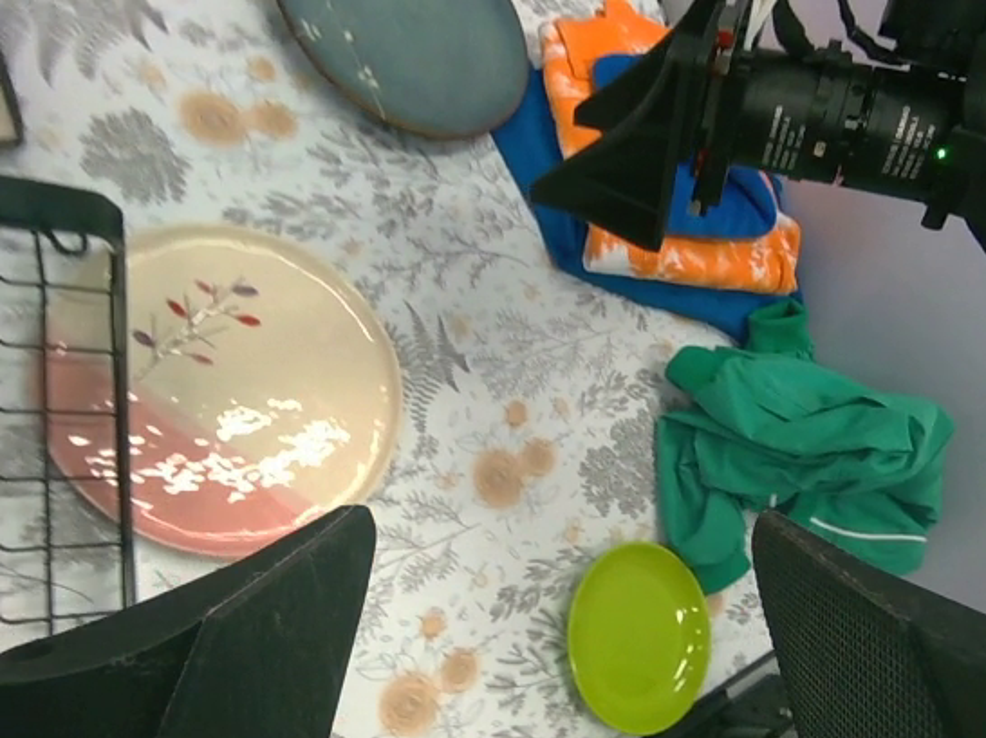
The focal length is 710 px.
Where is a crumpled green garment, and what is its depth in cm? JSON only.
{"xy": [804, 442], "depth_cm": 57.4}
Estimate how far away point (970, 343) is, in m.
0.657
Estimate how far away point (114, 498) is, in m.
0.381
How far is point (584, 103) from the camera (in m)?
0.426
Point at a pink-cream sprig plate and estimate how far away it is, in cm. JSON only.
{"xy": [219, 412], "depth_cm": 43.1}
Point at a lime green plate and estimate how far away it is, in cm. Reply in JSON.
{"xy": [636, 636], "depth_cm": 58.1}
